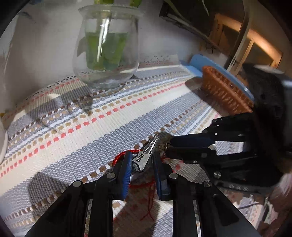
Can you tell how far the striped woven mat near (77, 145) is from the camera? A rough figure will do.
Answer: 12 centimeters
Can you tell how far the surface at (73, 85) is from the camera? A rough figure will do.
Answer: 19 centimeters
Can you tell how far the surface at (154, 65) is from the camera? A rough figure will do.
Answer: 32 centimeters
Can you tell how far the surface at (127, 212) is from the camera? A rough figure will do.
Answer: 9 centimeters
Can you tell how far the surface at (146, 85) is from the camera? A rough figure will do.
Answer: 24 centimeters
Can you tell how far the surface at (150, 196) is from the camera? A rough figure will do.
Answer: 11 centimeters
